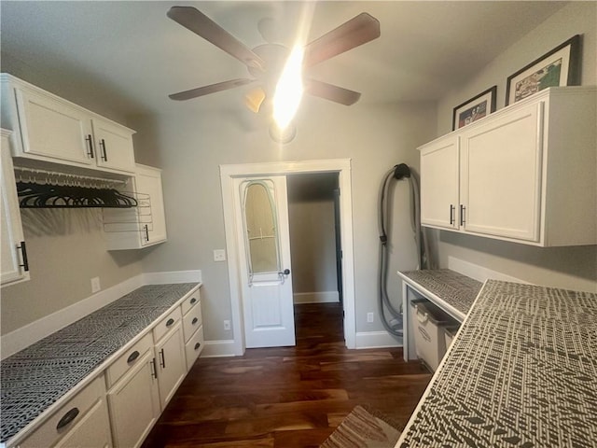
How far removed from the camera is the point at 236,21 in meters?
1.36

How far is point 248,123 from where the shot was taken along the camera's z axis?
254 cm

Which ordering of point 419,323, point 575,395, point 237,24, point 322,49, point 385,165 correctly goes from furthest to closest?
point 385,165 > point 419,323 > point 237,24 > point 322,49 > point 575,395

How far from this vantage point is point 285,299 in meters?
2.88

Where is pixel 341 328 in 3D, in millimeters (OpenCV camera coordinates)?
(575, 1379, 3238)

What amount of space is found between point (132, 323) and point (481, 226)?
8.16ft

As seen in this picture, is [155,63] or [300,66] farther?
[155,63]

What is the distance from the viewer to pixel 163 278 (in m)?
2.66

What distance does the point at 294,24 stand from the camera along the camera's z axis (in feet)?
4.52

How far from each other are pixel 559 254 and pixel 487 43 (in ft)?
4.69

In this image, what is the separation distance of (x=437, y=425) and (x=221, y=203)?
2457 mm

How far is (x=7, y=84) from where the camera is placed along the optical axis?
1191 millimetres

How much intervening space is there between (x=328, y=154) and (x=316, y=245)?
6.60 feet

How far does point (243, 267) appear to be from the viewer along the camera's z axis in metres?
2.84

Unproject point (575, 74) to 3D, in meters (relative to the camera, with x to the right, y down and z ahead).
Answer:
(1.47, -0.80, 1.30)

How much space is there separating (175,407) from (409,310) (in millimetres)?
2268

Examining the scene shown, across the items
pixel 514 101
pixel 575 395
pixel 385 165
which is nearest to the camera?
pixel 575 395

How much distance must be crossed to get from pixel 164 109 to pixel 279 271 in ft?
6.82

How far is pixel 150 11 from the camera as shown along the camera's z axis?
1.27 m

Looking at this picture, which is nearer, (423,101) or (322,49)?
(322,49)

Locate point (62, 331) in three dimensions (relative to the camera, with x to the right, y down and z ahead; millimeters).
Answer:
(-1579, 722, 1638)

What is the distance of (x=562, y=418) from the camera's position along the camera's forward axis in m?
0.59

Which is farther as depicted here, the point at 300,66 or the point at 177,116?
the point at 177,116
